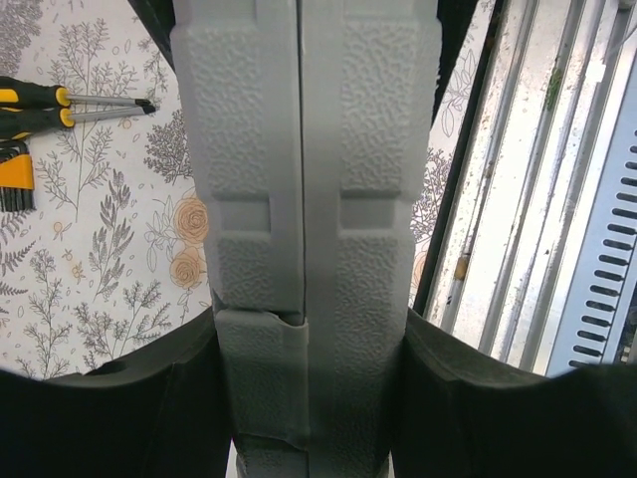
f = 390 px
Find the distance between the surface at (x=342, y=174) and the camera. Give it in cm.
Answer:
6.9
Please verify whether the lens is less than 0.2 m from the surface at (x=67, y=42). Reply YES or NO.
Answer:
NO.
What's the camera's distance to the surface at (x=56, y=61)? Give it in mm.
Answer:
326
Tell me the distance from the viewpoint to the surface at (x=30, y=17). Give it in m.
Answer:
0.329
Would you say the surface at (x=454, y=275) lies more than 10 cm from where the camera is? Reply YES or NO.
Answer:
YES.
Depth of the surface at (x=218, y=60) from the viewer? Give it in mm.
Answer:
63
